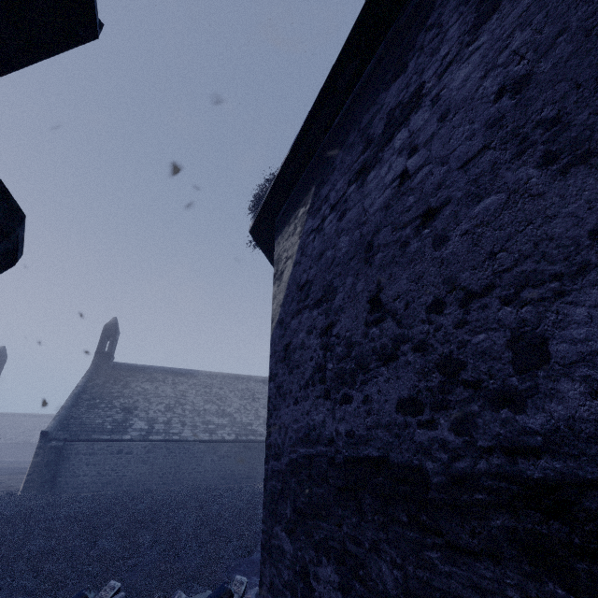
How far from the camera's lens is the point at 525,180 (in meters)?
1.96

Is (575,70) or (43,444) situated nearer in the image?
(575,70)

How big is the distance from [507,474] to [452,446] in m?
0.36

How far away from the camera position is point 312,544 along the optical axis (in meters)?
3.28

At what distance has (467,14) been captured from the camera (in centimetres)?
267

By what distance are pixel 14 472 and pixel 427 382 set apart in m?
44.7

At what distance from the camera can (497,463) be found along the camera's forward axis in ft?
5.92

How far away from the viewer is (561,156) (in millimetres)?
1798

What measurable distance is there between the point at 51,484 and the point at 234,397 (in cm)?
1308

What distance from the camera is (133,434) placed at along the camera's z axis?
1992 centimetres

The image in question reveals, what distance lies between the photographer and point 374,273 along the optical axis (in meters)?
3.19

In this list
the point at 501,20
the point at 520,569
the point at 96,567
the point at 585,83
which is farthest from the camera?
the point at 96,567

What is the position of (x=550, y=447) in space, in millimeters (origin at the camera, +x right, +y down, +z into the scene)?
(1342, 789, 1594)

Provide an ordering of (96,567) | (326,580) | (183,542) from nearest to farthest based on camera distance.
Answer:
(326,580), (96,567), (183,542)

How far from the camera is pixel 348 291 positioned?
3576 mm

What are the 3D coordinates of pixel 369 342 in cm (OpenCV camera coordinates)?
(72, 44, 304)

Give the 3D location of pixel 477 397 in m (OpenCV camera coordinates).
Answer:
(1.18, 0.65, 1.98)

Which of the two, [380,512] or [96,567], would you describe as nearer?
[380,512]

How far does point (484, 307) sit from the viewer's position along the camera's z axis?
2.05 m

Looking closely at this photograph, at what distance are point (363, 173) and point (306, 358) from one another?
2594 millimetres

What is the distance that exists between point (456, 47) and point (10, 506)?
19.9 m

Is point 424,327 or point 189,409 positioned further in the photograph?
point 189,409

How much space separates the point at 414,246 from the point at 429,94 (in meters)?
1.55
